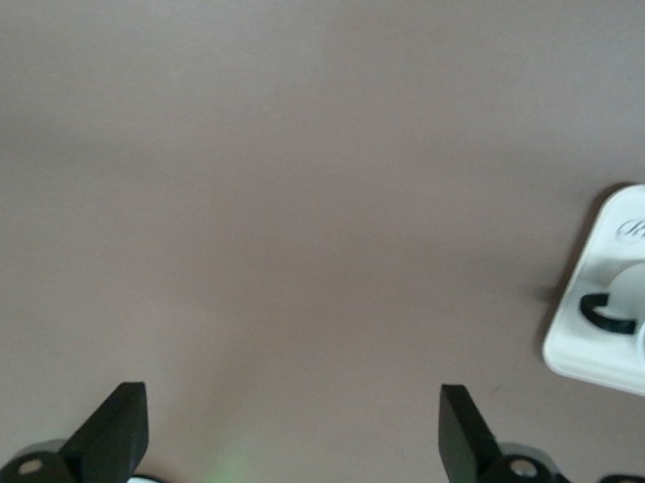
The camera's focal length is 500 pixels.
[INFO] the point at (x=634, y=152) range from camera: 19 inches
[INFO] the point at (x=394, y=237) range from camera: 21 inches
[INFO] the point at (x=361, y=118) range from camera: 19 inches
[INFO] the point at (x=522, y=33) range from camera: 18 inches
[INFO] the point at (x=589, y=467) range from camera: 24 inches
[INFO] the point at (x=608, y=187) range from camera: 19 inches
